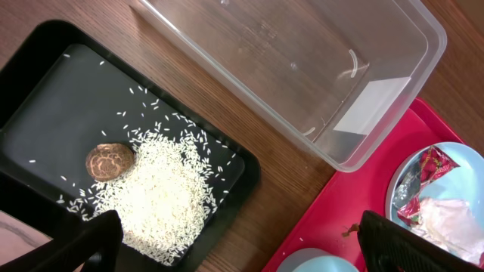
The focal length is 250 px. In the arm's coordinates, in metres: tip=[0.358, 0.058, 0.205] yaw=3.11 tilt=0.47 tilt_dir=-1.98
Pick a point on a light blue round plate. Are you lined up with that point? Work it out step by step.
Light blue round plate: at (459, 185)
Going straight down, the gripper lands at: (208, 160)
Offset right in the image ≈ 0.383 m
Offset up in the image ≈ -0.042 m
Image right, in the arm's axes = (cos(yaw), sin(yaw)) = (cos(3.11), sin(3.11)) = (-1.000, 0.032)
Image up, in the arm's axes = (-sin(yaw), cos(yaw)) = (-0.032, -1.000)
Move = offset right × image right + offset up × image up = 0.383 × (-1.000, 0.032) + (-0.042) × (-0.032, -1.000) = (-0.382, 0.054) m
New position = tip + move = (0.358, 0.058) + (-0.382, 0.054) = (-0.024, 0.112) m
Distance to move = √((-0.382)² + 0.054²) = 0.386 m
Lined up (within 0.02 m)? 0.386 ≥ 0.02, so no
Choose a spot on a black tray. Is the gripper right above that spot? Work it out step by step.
Black tray: at (68, 94)
Going straight down, the gripper lands at: (208, 160)
Offset right in the image ≈ -0.158 m
Offset up in the image ≈ 0.075 m
Image right, in the arm's axes = (cos(yaw), sin(yaw)) = (cos(3.11), sin(3.11)) = (-1.000, 0.032)
Image up, in the arm's axes = (-sin(yaw), cos(yaw)) = (-0.032, -1.000)
Move = offset right × image right + offset up × image up = -0.158 × (-1.000, 0.032) + 0.075 × (-0.032, -1.000) = (0.156, -0.080) m
New position = tip + move = (0.358, 0.058) + (0.156, -0.080) = (0.514, -0.022) m
Distance to move = √(0.156² + (-0.080)²) = 0.175 m
Lined up (within 0.02 m)? 0.175 ≥ 0.02, so no
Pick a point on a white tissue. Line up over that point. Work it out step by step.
White tissue: at (448, 227)
Going straight down, the gripper lands at: (208, 160)
Offset right in the image ≈ 0.315 m
Offset up in the image ≈ -0.087 m
Image right, in the arm's axes = (cos(yaw), sin(yaw)) = (cos(3.11), sin(3.11)) = (-1.000, 0.032)
Image up, in the arm's axes = (-sin(yaw), cos(yaw)) = (-0.032, -1.000)
Move = offset right × image right + offset up × image up = 0.315 × (-1.000, 0.032) + (-0.087) × (-0.032, -1.000) = (-0.312, 0.097) m
New position = tip + move = (0.358, 0.058) + (-0.312, 0.097) = (0.046, 0.155) m
Distance to move = √((-0.312)² + 0.097²) = 0.327 m
Already lined up (within 0.02 m)? 0.327 ≥ 0.02, so no
